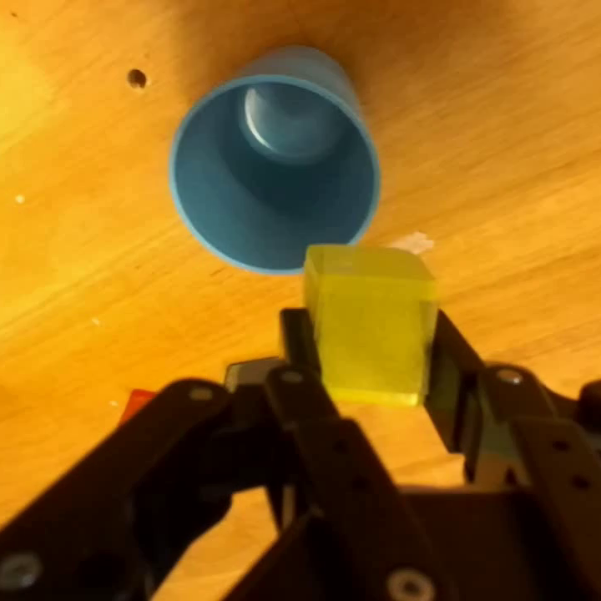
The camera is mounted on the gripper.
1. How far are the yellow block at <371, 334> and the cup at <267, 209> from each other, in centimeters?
13.4 cm
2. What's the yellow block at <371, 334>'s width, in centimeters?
3.1 cm
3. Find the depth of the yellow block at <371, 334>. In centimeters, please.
15.1 cm
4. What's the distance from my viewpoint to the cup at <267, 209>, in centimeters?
27.3 cm
